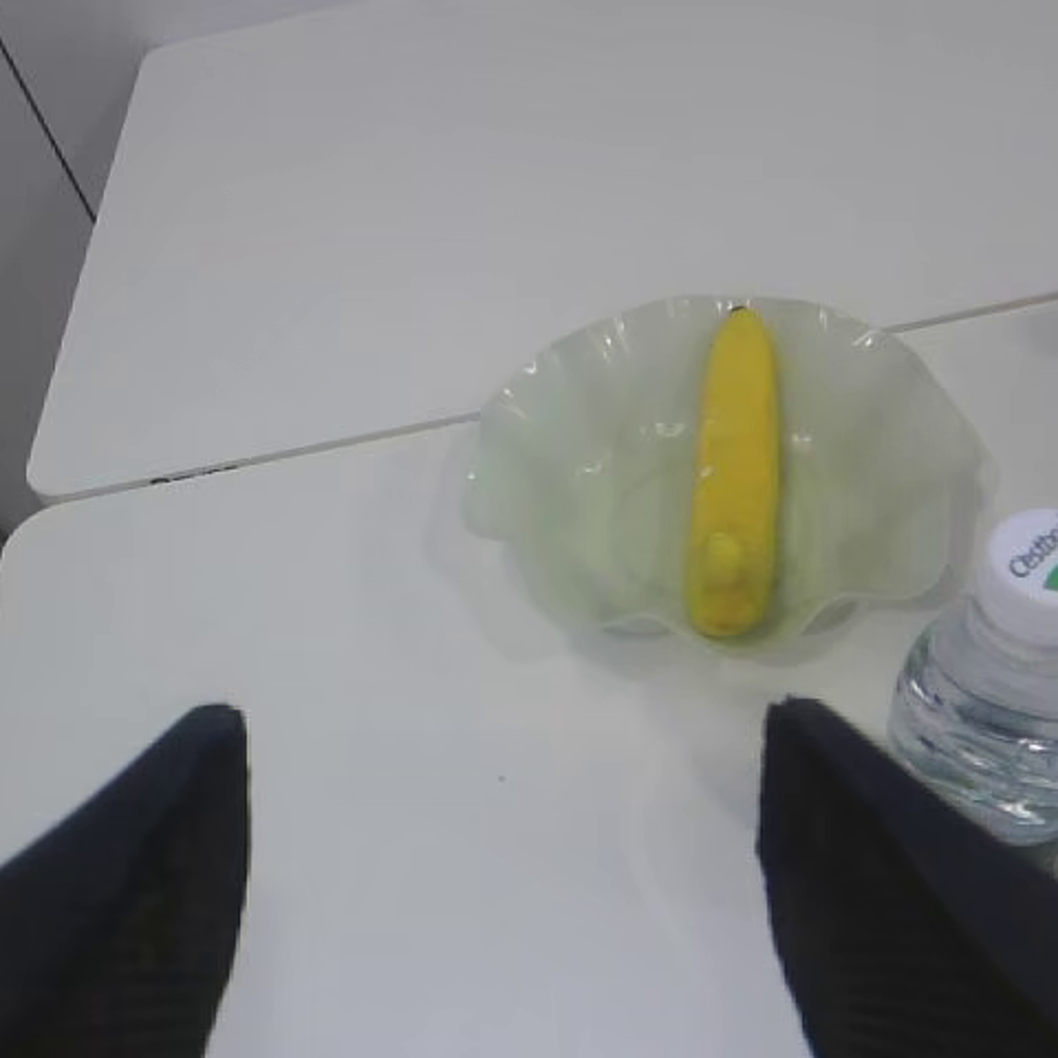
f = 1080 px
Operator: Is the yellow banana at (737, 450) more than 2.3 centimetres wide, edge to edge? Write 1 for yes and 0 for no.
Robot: 1
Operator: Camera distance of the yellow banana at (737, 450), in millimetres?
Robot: Relative to the camera, the yellow banana at (737, 450) sits at a depth of 485 millimetres.
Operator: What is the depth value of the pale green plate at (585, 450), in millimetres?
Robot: Relative to the camera, the pale green plate at (585, 450) sits at a depth of 540 millimetres.
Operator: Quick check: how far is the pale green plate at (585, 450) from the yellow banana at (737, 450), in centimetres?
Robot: The straight-line distance between the pale green plate at (585, 450) and the yellow banana at (737, 450) is 8.3 centimetres.
